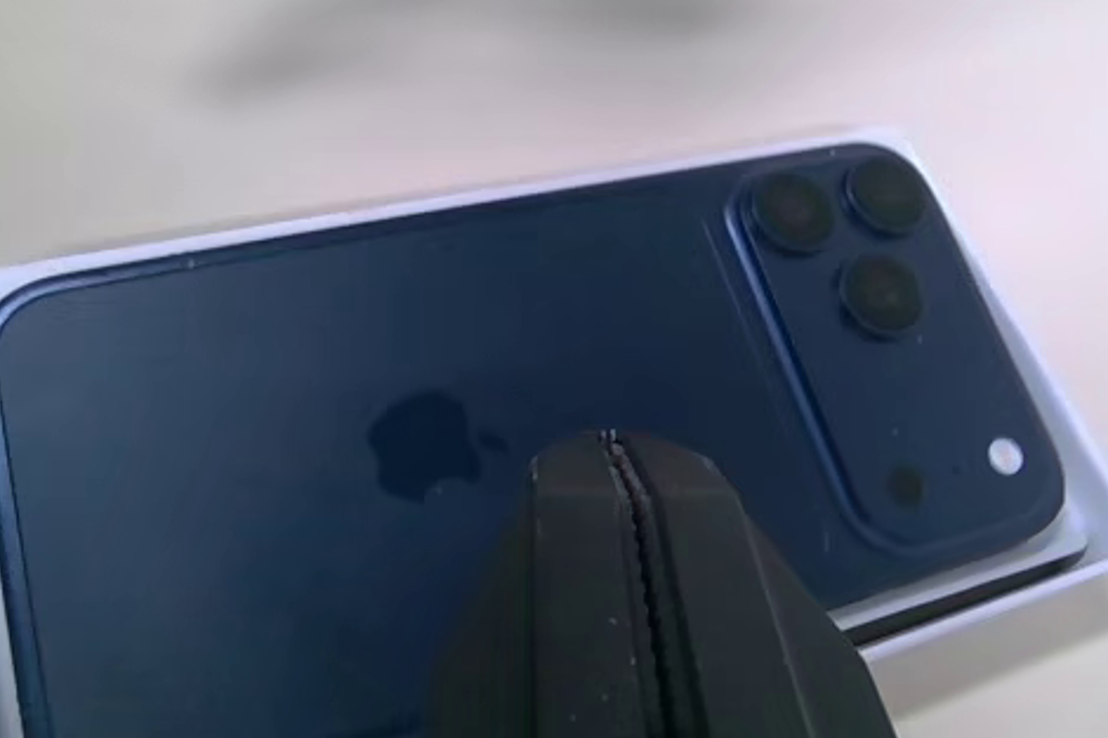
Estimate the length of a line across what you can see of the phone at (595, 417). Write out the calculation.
True size ≈ 15.2 cm
Opposite edges: (0, 577), (986, 312)
Size in the image = √((986 - 0)² + (577 - 312)²) = 1021 px
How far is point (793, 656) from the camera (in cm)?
6.5
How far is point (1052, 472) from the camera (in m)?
0.15
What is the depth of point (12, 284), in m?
0.12
